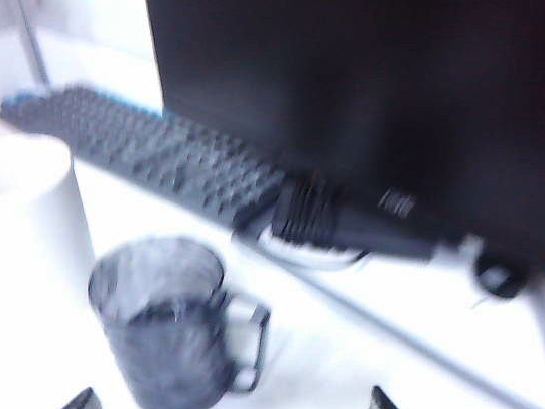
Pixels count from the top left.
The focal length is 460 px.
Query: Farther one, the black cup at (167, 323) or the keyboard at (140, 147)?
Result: the keyboard
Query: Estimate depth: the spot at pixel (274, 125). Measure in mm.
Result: 382 millimeters
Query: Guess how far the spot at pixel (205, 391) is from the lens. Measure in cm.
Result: 28.0 centimeters
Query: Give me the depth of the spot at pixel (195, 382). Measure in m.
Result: 0.271 meters
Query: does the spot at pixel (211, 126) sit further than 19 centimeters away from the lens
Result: yes
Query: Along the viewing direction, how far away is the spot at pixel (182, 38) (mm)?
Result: 409 millimeters
